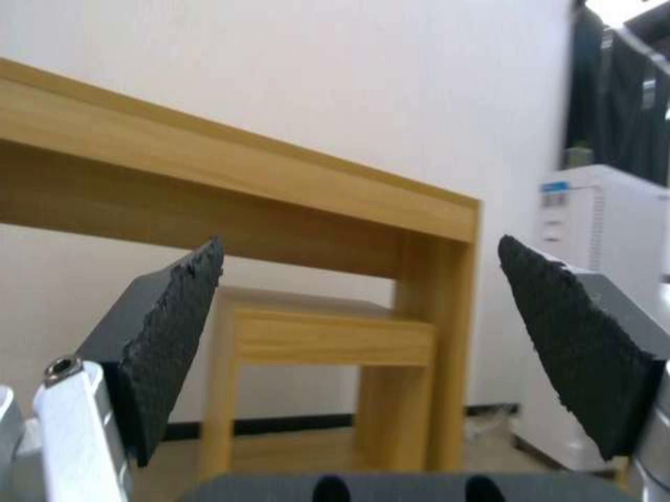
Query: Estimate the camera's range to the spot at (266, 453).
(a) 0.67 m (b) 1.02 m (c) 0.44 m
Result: (b)
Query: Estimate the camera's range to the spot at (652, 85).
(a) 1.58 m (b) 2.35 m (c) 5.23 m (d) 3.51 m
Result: (b)
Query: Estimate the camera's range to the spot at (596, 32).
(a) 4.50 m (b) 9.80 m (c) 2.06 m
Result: (c)
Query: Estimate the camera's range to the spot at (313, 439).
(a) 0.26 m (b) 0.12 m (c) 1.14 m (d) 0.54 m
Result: (c)
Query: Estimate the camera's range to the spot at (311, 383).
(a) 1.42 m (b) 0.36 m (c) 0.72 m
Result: (a)
